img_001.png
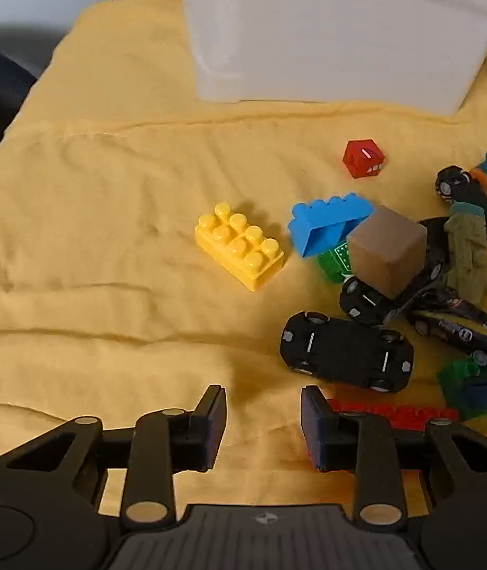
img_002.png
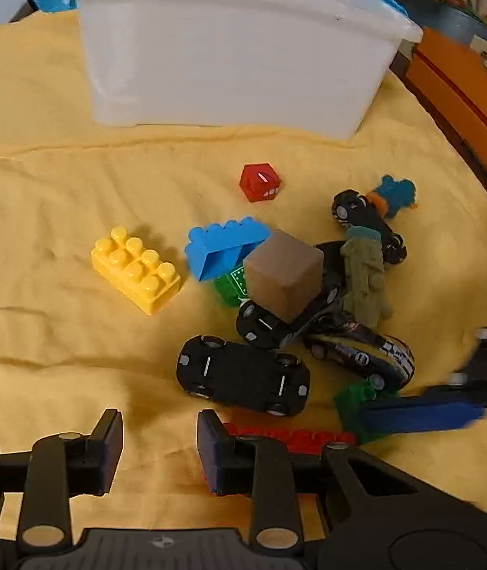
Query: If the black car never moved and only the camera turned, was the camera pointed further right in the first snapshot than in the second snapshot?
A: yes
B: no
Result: B
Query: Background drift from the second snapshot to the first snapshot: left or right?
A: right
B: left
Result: A
